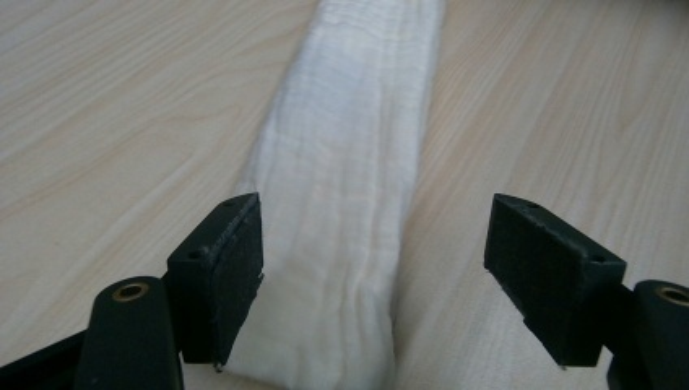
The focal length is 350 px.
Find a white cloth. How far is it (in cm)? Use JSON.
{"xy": [330, 168], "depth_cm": 15.9}
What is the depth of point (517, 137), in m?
0.176
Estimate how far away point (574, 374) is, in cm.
11.7
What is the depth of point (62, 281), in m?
0.128
